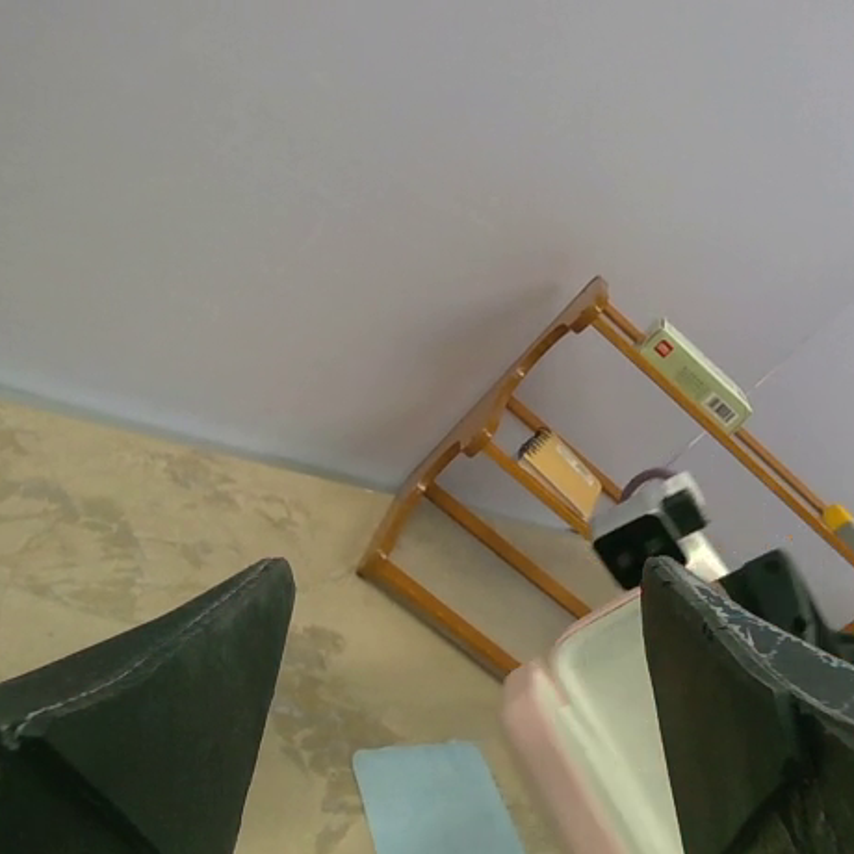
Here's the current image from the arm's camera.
I need to know whether the light blue cloth @ (x=444, y=834) is less than 60 centimetres from the hand's fingertips. (yes/no)
=> yes
